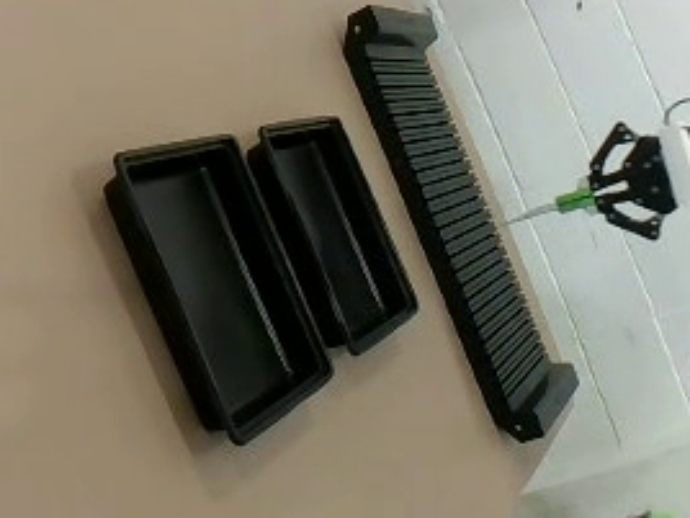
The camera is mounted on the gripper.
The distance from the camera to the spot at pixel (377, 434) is 74 cm.
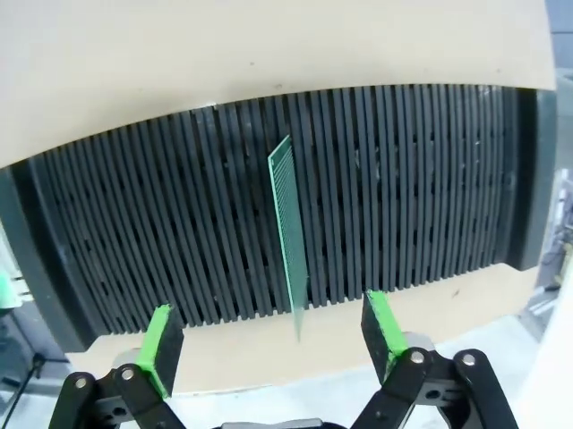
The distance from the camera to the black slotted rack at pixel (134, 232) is 23 cm.
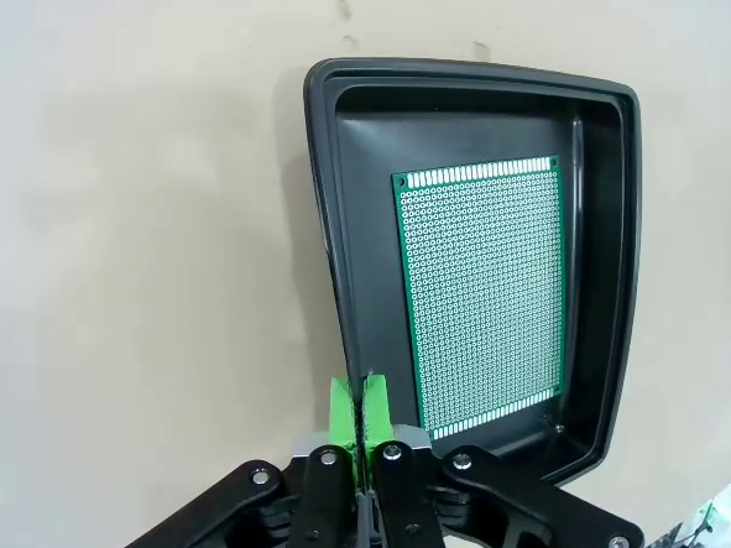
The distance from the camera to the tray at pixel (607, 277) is 17 cm.
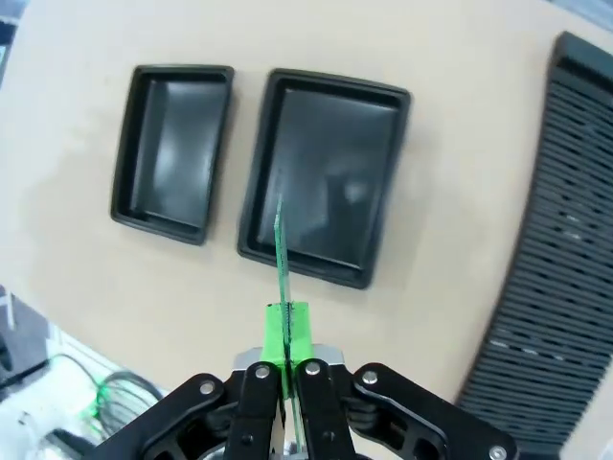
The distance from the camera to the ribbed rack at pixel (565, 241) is 28 cm.
